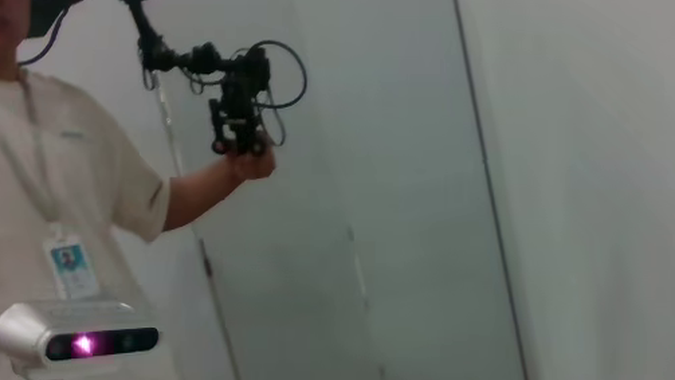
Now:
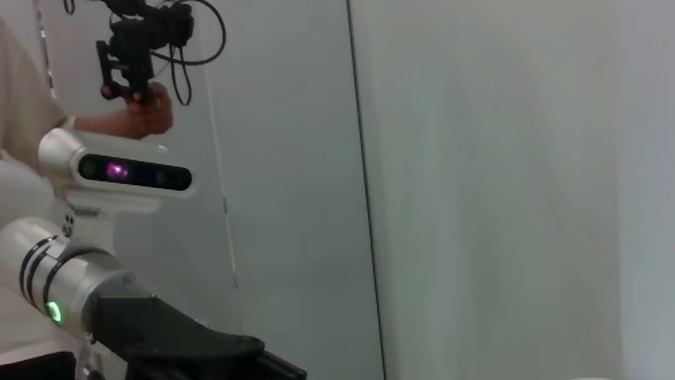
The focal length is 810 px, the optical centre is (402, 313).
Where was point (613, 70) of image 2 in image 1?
out of view
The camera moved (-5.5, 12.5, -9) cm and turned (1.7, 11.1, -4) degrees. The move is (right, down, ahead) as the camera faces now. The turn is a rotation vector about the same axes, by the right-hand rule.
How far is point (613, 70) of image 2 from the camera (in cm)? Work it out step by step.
Match in image 1: out of view, so can't triangulate
Depth ≈ 90.3 cm
